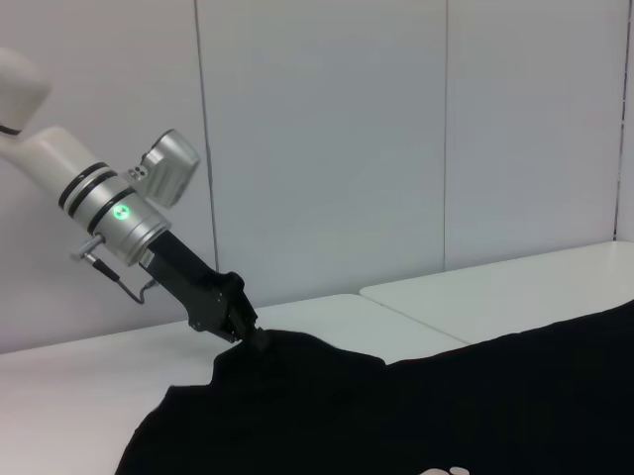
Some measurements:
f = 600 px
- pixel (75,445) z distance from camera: 495 millimeters
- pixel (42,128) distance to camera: 687 millimeters
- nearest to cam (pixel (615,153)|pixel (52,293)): pixel (52,293)
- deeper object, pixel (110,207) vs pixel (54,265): pixel (54,265)
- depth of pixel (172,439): 481 millimeters
